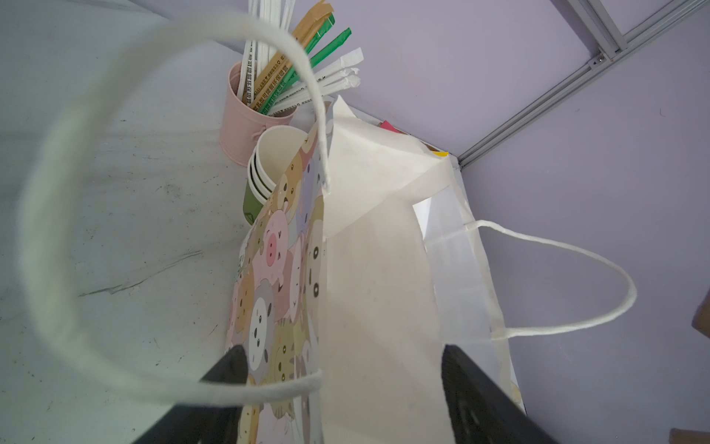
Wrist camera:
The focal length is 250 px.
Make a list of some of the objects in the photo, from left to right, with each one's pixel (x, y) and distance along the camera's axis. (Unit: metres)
- paper cup: [242, 126], 0.342 m
- wrapped drinking straw: [244, 93], 0.360 m
- paper cup: [253, 201], 0.311 m
- wrapped drinking straw: [262, 59], 0.342 m
- paper cup: [277, 146], 0.296 m

